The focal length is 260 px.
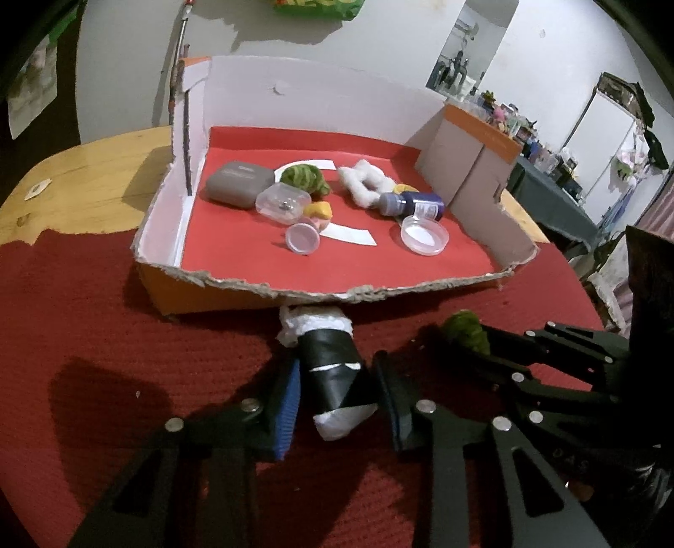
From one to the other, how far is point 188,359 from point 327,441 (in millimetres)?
79

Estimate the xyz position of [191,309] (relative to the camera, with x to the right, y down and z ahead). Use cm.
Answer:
(-7.0, 0.8, 11.1)

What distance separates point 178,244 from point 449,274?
20.1 cm

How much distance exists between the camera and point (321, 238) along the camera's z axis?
179mm

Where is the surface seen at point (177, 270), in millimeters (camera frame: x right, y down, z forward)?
(-61, -8, 86)

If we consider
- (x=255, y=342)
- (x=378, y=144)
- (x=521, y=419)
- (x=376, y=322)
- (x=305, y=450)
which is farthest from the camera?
(x=378, y=144)

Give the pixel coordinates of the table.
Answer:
(84, 177)

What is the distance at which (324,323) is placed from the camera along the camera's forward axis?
0.12 m

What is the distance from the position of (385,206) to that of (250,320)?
144 mm

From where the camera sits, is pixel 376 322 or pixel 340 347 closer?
pixel 340 347

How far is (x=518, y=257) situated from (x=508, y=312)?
0.180 feet

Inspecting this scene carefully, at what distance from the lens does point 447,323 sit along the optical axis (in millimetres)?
149

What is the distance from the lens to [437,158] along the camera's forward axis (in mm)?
274

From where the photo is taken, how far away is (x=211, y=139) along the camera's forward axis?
8.23 inches

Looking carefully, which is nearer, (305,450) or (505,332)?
(305,450)

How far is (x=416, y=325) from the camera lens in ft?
0.54

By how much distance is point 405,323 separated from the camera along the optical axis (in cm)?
16.2

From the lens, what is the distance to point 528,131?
2.896 feet
